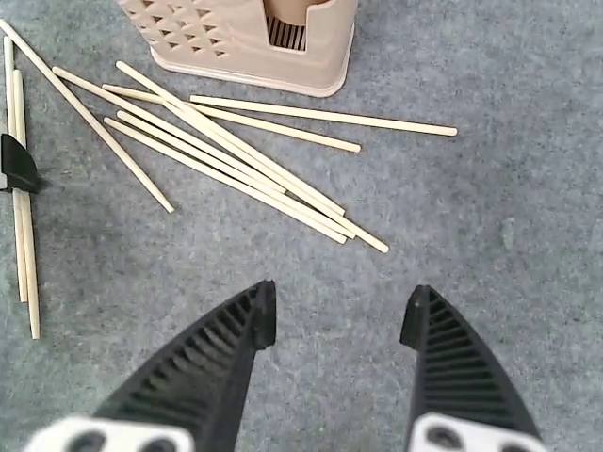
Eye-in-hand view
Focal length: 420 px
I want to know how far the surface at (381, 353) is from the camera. around 29.7 centimetres
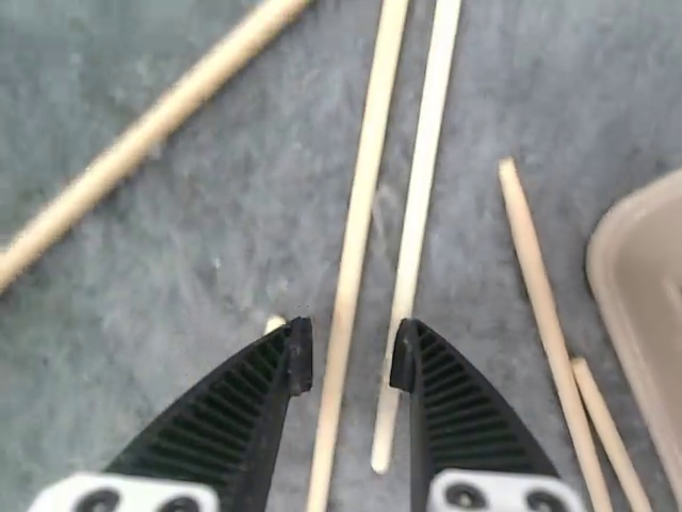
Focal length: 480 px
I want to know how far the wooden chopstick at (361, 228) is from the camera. around 12.3 centimetres
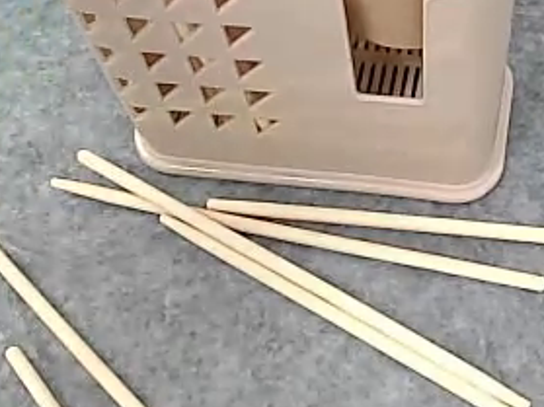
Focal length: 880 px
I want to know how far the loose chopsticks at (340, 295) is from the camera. around 31.1 centimetres
